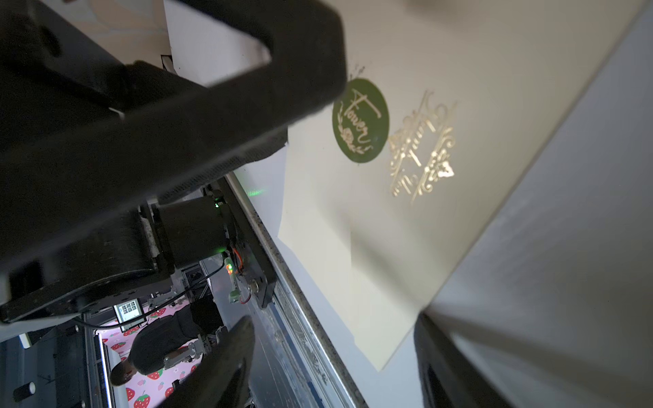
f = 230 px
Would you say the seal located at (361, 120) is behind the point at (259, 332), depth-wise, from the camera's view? nope
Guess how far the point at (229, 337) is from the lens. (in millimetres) The point at (229, 337) sits about 81 millimetres away.
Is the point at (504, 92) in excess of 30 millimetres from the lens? yep
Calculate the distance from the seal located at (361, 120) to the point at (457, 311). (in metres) 0.076 metres
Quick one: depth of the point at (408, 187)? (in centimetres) That's 8.4 centimetres.
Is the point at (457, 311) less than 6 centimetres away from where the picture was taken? nope
